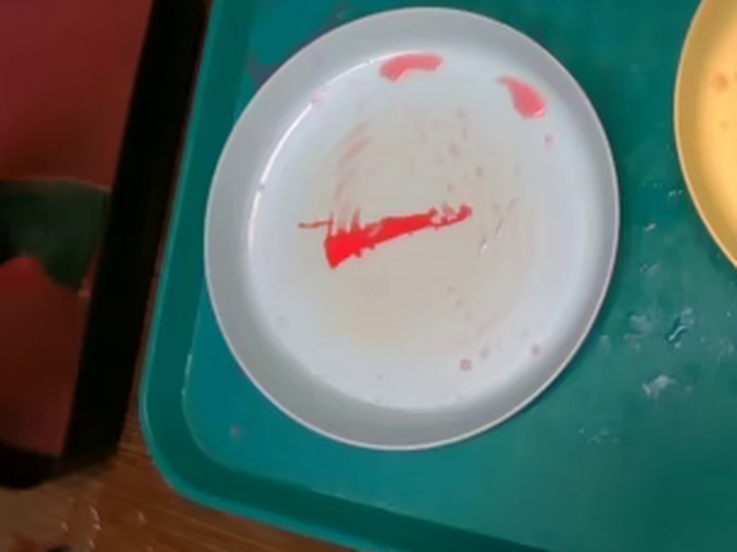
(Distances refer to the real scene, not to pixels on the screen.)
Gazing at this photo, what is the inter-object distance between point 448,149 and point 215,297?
12.5 centimetres

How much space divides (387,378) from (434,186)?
0.086 metres

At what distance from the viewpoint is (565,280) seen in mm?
317

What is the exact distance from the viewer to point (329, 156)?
0.370 meters

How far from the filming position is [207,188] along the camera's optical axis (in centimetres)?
39.7

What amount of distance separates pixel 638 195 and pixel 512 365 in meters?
0.086

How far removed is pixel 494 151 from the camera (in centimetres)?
33.7

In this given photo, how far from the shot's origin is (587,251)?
315 mm

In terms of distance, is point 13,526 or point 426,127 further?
point 13,526

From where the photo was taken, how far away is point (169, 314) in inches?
15.32

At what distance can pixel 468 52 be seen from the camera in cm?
34.7

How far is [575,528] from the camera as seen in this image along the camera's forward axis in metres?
0.305

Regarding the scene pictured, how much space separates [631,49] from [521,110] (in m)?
0.051

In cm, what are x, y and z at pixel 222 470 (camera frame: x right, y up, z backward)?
(-6.7, -9.1, -37.4)

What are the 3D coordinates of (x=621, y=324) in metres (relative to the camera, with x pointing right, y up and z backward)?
(0.102, -0.019, -0.307)

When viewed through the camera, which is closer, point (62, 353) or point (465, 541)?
point (465, 541)

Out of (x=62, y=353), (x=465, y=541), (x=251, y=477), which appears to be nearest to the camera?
(x=465, y=541)

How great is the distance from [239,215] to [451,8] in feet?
0.441

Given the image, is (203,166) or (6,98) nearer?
(203,166)

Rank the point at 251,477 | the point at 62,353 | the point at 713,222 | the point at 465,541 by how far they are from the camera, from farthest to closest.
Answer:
the point at 62,353 → the point at 251,477 → the point at 465,541 → the point at 713,222

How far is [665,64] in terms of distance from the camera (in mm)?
314

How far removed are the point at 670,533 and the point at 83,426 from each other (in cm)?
26.5

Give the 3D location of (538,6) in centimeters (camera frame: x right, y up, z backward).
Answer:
(7.5, 11.7, -34.0)
